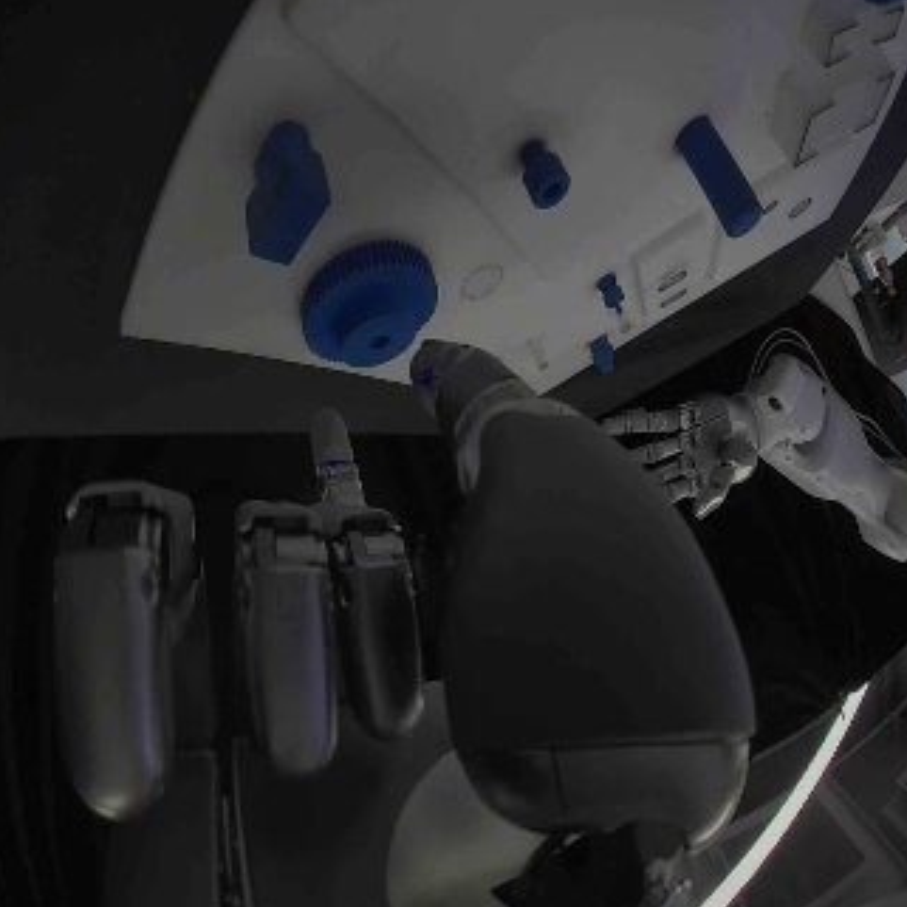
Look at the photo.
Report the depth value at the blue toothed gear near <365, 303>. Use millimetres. Around 144 mm.
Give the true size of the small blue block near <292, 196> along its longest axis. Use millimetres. Roughly 31 mm at its longest.
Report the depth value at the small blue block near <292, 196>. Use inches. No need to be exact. About 3 in.
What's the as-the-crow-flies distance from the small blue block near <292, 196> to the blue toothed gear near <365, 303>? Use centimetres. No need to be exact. Close to 7 cm.
